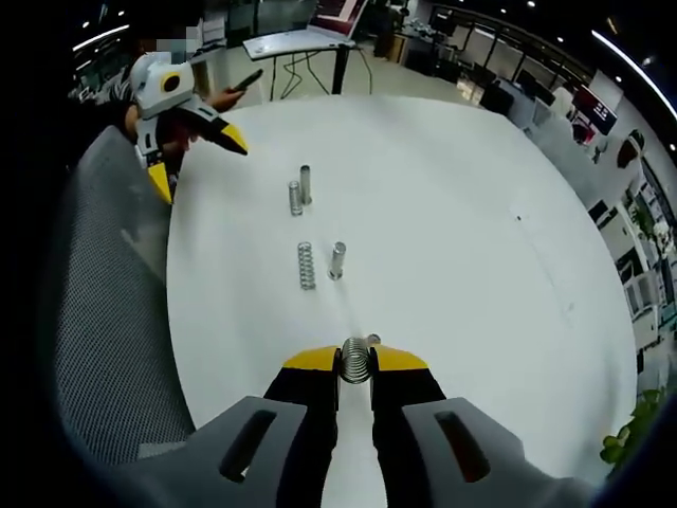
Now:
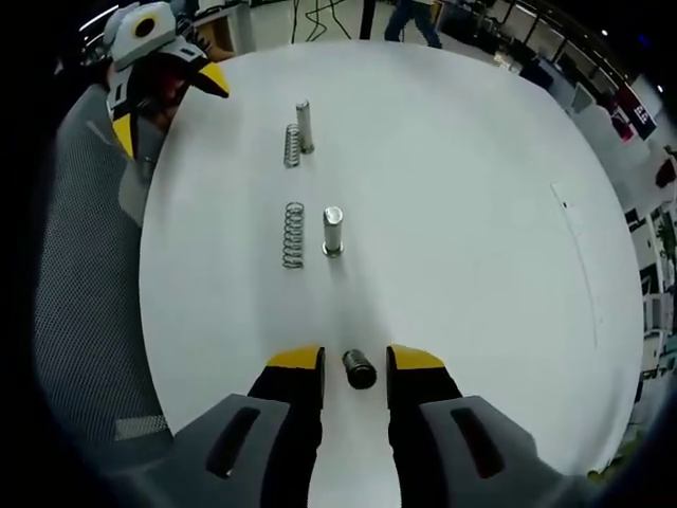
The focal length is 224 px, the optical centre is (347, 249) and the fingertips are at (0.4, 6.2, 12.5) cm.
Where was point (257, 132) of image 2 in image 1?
[264, 185]
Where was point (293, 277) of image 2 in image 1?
[308, 297]
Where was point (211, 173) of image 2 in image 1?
[229, 218]
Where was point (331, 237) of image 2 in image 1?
[336, 264]
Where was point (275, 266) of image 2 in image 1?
[294, 289]
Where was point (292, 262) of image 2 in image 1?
[308, 285]
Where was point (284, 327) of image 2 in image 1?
[305, 336]
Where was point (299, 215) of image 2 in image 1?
[309, 251]
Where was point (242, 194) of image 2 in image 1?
[260, 236]
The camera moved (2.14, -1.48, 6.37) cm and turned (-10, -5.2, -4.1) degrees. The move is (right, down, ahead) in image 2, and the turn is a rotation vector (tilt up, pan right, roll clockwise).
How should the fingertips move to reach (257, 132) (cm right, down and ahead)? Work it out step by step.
In image 1: (264, 185)
Lens distortion: too large to triangulate
Estimated depth: about 22.2 cm
Right of the camera: about -10.5 cm
Down from the camera: about -13.7 cm
From the fingertips = (right, down, depth) - fingertips = (-10.5, -13.7, 22.2) - (0.4, 6.2, 12.5) = (-10.9, -19.9, 9.7) cm
Would the fingertips close on that exact spot? no
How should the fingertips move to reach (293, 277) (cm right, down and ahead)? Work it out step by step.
In image 1: (308, 297)
Lens distortion: small
Without the rotation = (308, 297) rotated by (10, 5.2, 4.1) degrees = (327, 255)
Disparity in x = 327 - 293 = 34 px
Pixels from centre = 327 - 347 = -20 px
Depth = (focal length * move right - pixels from centre * move ahead) / disparity = (224 * 2.14 - (-20) * 6.37) / 34 = (479.36 - (-127.4)) / 34 = 606.76 / 34 = 17.8 cm
Right of the camera = (x - centre x) * depth / focal length = (293 - 347) * 17.8 / 224 = -4.3 cm
Down from the camera = (y - centre y) * depth / focal length = (277 - 249) * 17.8 / 224 = 2.2 cm
From the fingertips = (right, down, depth) - fingertips = (-4.3, 2.2, 17.8) - (0.4, 6.2, 12.5) = (-4.7, -4.0, 5.3) cm
Would the fingertips close on that exact spot? no
